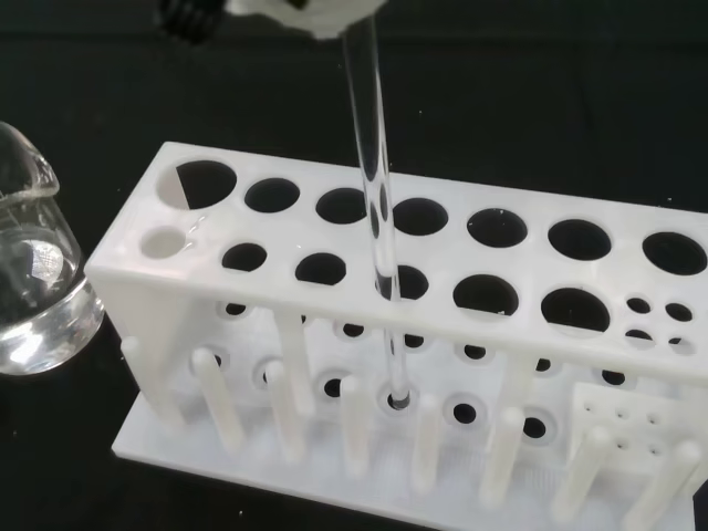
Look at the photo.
Taking depth into account, point <25, 186> and the rod at <375, 210> are 7 inches apart.
Taking depth into account, point <69, 51> and the rack at <532, 320> are 16 inches apart.
Taking depth into account, point <530, 439> and point <319, 470> are 3 inches apart.
Taking depth into account, point <653, 166> and point <7, 81> are 16 inches apart.
Of point <319, 470> and the rack at <532, 320>, the lower depth value goes to the rack at <532, 320>.
Along the camera's viewing axis, point <25, 186> is 12 inches out.
Of the rod at <375, 210> and point <69, 51>, the one farther from the camera is point <69, 51>.
Of point <7, 81> and point <653, 166>, the camera is closer to point <653, 166>.
